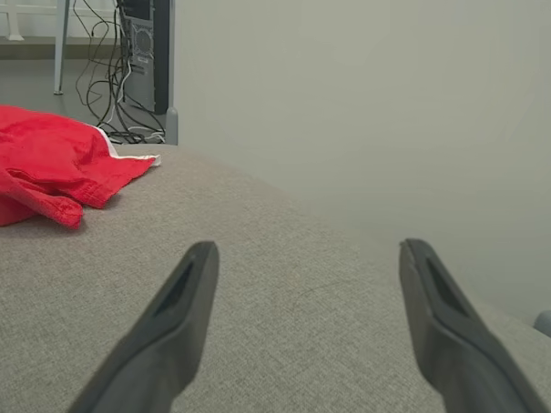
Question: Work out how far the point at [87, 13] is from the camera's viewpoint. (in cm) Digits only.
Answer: 216

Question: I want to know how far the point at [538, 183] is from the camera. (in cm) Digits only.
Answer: 53

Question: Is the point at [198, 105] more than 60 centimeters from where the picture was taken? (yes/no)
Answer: Yes

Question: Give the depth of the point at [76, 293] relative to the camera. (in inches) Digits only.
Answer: 11

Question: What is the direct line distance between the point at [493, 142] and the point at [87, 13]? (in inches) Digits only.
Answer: 84

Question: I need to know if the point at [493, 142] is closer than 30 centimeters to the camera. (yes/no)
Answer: No

